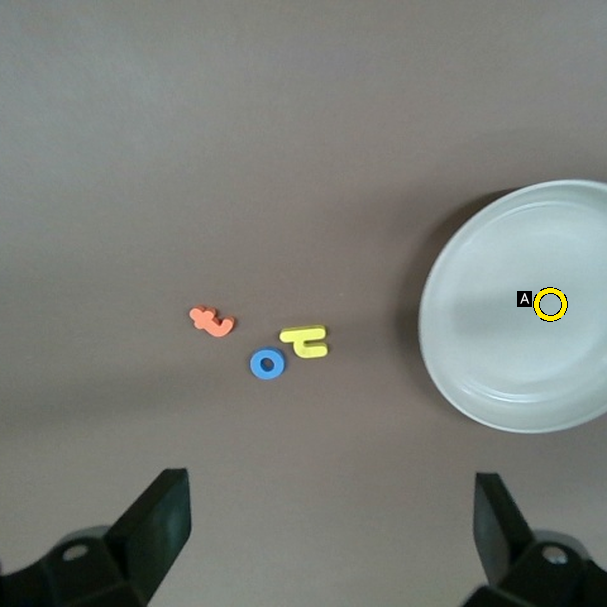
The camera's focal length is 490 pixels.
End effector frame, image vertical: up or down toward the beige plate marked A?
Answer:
up
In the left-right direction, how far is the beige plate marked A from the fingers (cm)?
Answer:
15.5 cm right
